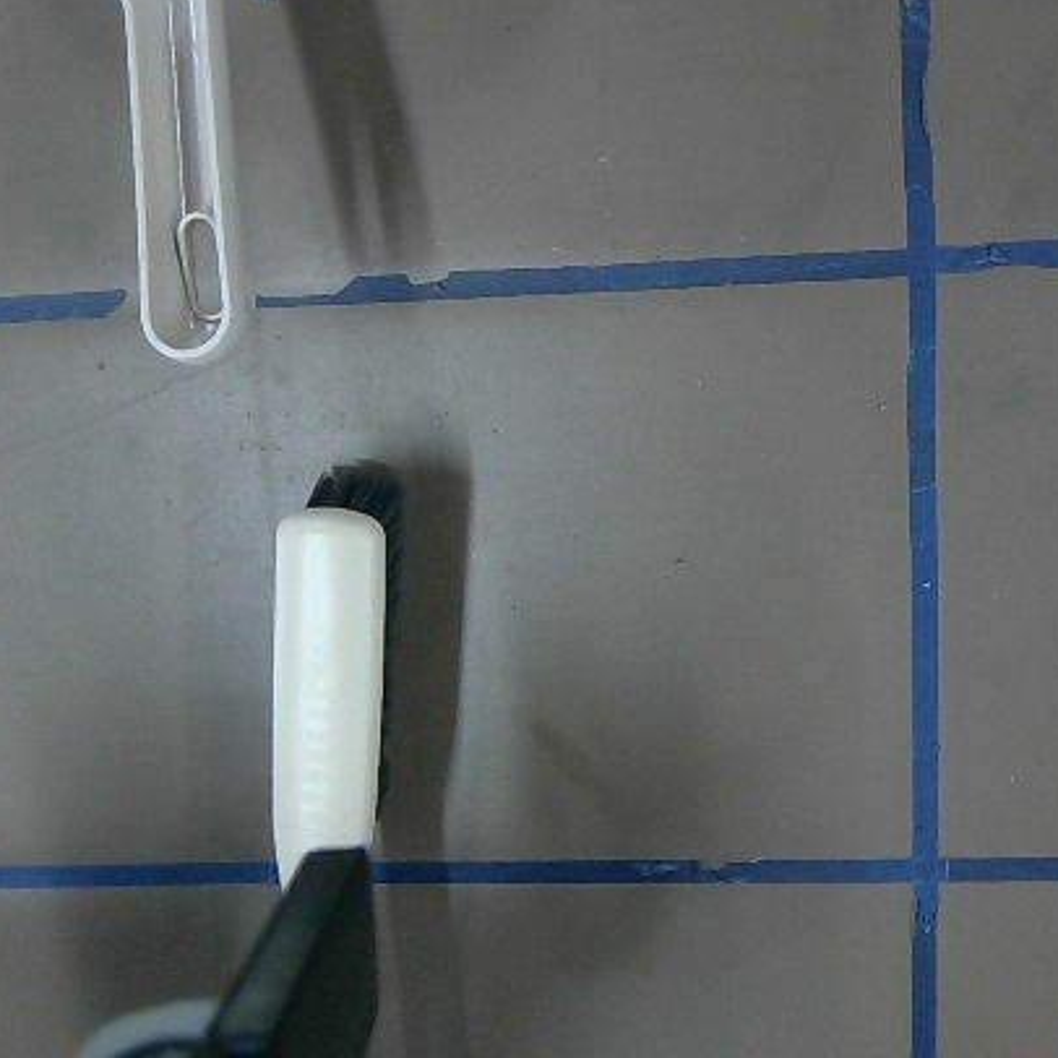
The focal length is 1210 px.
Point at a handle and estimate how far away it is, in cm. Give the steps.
Position in the image: (194, 303)
Endpoints: (137, 167), (227, 160)
Span in the image = √((227 - 137)² + (167 - 160)²) = 90 px
Actual span ≈ 2.8 cm
Depth = focal length × actual span / span in the image = 1210 × 2.8 / 90 = 37.6 cm
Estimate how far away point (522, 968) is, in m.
0.50
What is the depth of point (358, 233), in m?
0.46
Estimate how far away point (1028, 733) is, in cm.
46.5
